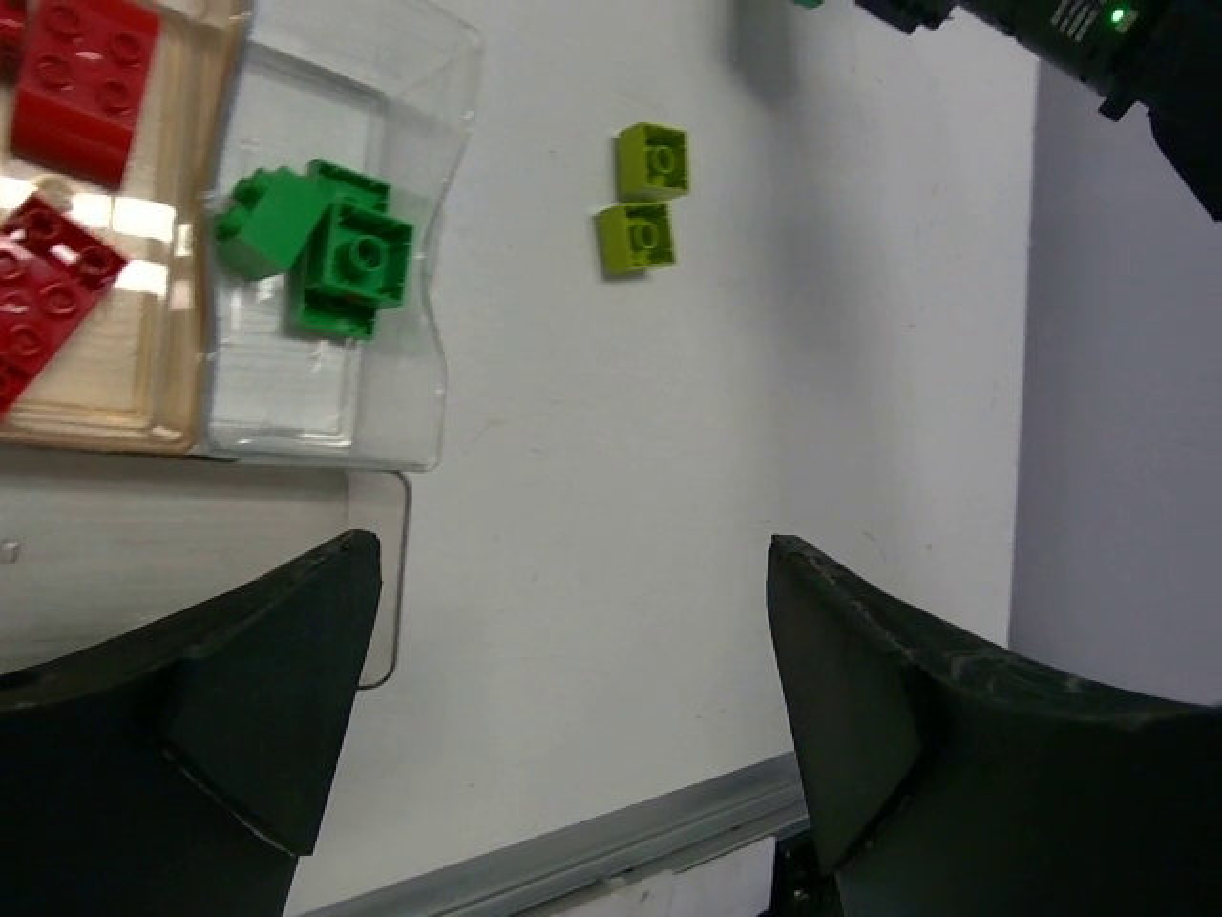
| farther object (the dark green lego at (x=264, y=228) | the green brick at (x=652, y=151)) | the green brick |
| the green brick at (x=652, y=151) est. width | 0.038 m |
